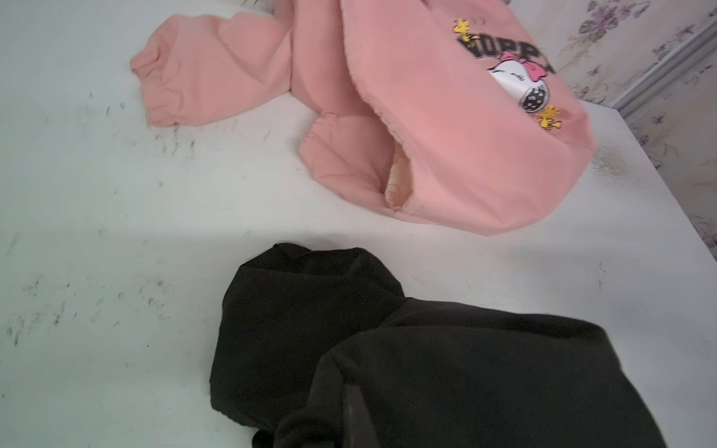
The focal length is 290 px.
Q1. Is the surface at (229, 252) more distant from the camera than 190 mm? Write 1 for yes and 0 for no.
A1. 1

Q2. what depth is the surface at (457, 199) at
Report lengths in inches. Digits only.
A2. 10.6

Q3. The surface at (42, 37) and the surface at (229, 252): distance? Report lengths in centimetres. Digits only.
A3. 30.7

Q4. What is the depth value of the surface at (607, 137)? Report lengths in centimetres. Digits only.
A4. 60.7

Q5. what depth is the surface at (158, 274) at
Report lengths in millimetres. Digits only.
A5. 234

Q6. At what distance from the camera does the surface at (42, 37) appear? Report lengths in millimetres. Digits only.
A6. 300

